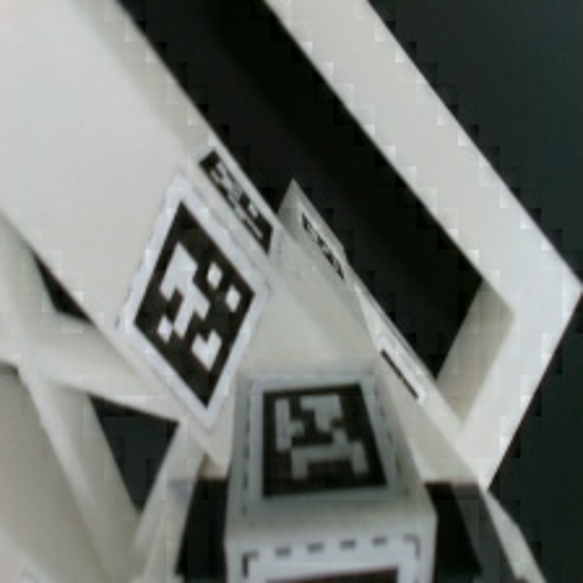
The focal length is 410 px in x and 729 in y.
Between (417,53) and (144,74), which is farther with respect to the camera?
(417,53)

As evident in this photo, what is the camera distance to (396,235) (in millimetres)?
193

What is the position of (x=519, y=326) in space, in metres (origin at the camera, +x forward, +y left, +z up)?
(0.170, -0.092, -0.009)

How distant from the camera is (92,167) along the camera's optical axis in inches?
3.60

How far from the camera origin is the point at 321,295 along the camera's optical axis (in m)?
0.113

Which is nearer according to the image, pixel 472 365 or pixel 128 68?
pixel 128 68

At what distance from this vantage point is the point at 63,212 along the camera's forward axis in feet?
0.306

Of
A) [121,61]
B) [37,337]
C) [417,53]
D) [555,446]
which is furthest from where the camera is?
[555,446]

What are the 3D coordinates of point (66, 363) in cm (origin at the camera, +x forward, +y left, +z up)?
(11.6, 6.4, -1.2)

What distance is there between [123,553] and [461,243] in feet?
0.449

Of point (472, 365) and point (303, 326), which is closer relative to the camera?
point (303, 326)

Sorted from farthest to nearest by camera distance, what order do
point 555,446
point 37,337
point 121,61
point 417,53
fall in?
point 555,446
point 417,53
point 37,337
point 121,61

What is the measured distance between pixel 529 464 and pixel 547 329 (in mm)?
64

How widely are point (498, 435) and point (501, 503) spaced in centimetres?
5.5

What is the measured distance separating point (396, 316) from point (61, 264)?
0.482 ft

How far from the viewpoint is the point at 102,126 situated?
0.090 m

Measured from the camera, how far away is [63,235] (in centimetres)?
9.4

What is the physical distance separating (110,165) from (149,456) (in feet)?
0.465

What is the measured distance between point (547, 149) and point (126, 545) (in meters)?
0.196

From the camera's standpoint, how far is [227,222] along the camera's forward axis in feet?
0.303

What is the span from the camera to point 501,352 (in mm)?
173

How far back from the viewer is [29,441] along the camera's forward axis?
0.129 meters

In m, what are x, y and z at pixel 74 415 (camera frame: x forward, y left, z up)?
(0.126, 0.067, -0.022)
